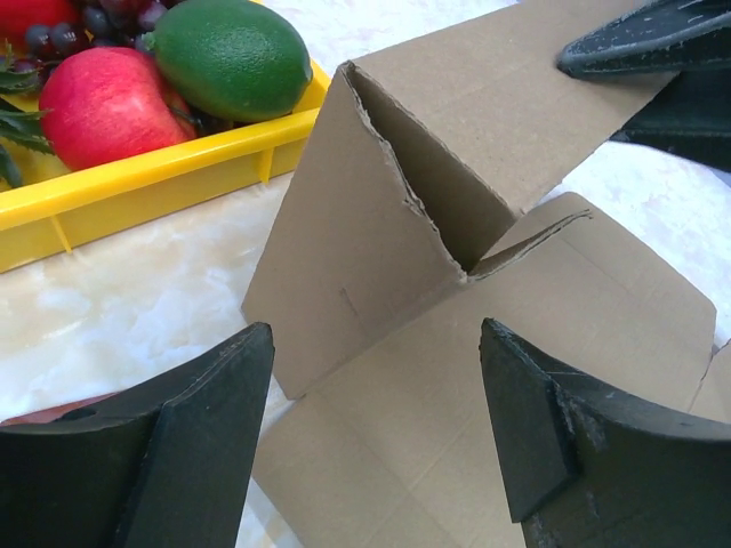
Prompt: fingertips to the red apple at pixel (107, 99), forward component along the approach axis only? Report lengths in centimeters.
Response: 12.8 centimeters

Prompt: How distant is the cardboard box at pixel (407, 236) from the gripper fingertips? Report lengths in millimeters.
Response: 42 millimeters

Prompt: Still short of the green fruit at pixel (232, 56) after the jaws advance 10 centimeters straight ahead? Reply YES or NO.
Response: YES

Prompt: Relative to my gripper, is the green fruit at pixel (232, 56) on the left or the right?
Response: Left

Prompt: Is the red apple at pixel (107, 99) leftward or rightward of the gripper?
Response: Left

